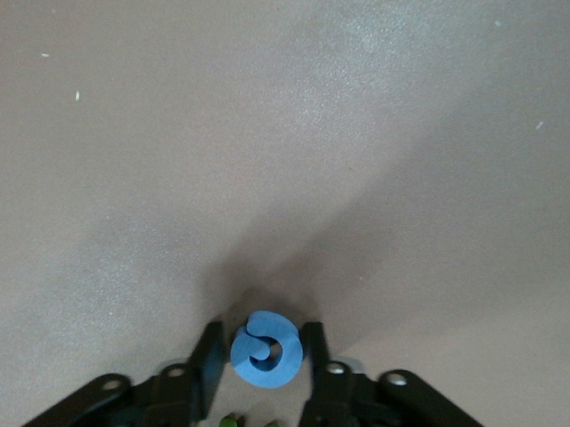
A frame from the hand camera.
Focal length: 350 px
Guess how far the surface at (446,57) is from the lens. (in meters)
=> 0.142 m
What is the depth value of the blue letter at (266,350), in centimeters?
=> 14.4 cm
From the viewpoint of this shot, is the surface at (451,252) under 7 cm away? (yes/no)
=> No
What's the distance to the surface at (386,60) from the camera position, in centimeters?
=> 14.2 cm
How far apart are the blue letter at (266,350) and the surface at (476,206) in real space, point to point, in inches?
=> 4.3 in
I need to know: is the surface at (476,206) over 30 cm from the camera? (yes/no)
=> No
